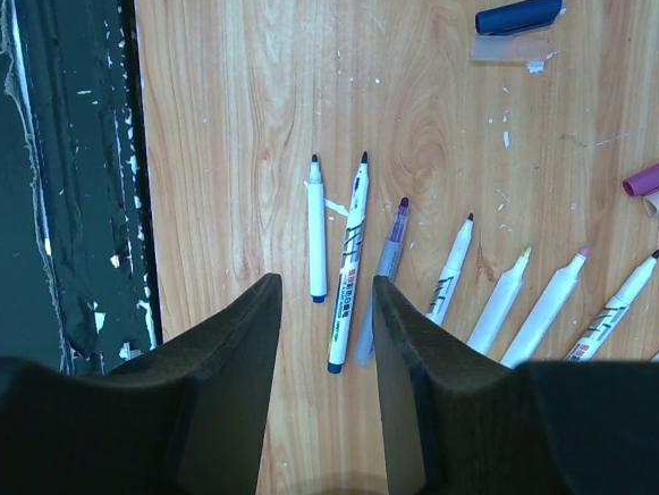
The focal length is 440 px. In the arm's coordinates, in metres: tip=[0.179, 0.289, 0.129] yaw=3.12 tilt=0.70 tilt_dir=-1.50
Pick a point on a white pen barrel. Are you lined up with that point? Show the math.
White pen barrel: at (317, 203)
Going straight down, the gripper lands at: (347, 231)
Gap right in the picture ~ -0.018 m
Gap up in the picture ~ 0.016 m
Picture right, in the arm's axes = (cos(yaw), sin(yaw)) = (cos(3.12), sin(3.12)) = (-1.000, 0.022)
Picture up, in the arm's axes = (-sin(yaw), cos(yaw)) = (-0.022, -1.000)
Move = gap right * picture right + gap up * picture up = -0.018 * (-1.000, 0.022) + 0.016 * (-0.022, -1.000) = (0.018, -0.016) m
Goal = tip + move = (0.179, 0.289) + (0.018, -0.016) = (0.197, 0.273) m
Distance to move = sqrt(0.018**2 + (-0.016)**2) = 0.024 m
Lined up (within 0.02 m)? 0.024 >= 0.02, so no
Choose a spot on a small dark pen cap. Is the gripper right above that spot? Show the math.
Small dark pen cap: at (535, 13)
Going straight down, the gripper lands at: (347, 231)
Gap right in the picture ~ 0.095 m
Gap up in the picture ~ 0.115 m
Picture right, in the arm's axes = (cos(yaw), sin(yaw)) = (cos(3.12), sin(3.12)) = (-1.000, 0.022)
Picture up, in the arm's axes = (-sin(yaw), cos(yaw)) = (-0.022, -1.000)
Move = gap right * picture right + gap up * picture up = 0.095 * (-1.000, 0.022) + 0.115 * (-0.022, -1.000) = (-0.098, -0.113) m
Goal = tip + move = (0.179, 0.289) + (-0.098, -0.113) = (0.081, 0.176) m
Distance to move = sqrt((-0.098)**2 + (-0.113)**2) = 0.150 m
Lined up (within 0.02 m)? 0.150 >= 0.02, so no
